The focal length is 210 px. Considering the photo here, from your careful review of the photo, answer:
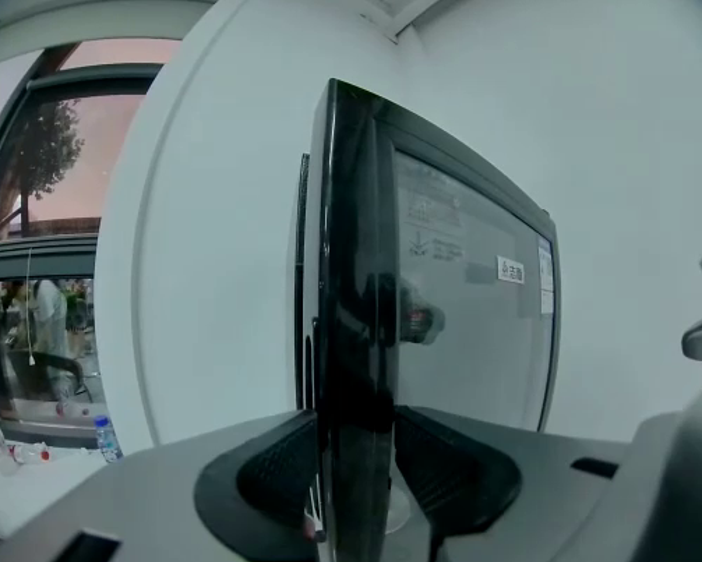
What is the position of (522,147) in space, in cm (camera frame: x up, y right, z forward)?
(49.1, 60.5, 56.8)

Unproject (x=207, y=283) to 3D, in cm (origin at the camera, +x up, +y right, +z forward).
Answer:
(-0.1, -19.1, 24.9)

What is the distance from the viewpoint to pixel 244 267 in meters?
0.26

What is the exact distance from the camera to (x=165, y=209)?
24.9 cm

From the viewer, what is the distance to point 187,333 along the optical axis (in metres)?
0.23

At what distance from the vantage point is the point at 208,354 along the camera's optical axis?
23.5 centimetres

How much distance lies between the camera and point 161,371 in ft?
0.71

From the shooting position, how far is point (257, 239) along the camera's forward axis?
0.27 metres

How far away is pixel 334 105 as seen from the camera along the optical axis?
0.350ft

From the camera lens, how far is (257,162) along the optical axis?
0.30 meters
